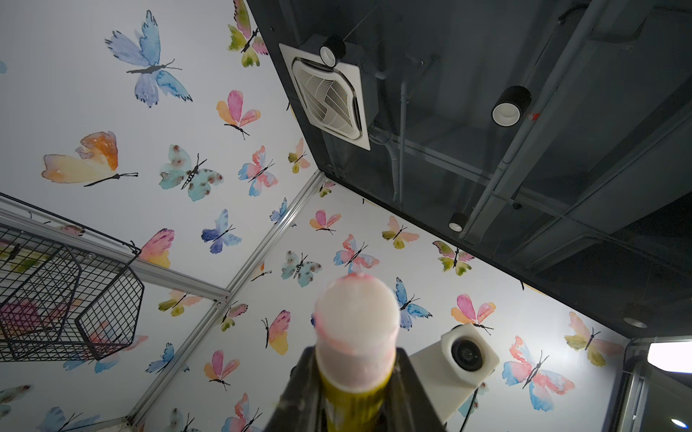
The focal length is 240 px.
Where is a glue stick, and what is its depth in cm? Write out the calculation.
Location: (359, 381)
Edges: (315, 352), (395, 352)
Apparent size = 395 − 315 = 80 px
Physical size ≈ 1.9 cm
Distance from the camera = focal length × physical size ÷ apparent size = 240 × 1.9 ÷ 80 = 5.7 cm
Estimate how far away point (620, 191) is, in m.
1.759
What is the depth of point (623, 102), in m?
1.641
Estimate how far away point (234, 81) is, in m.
0.548
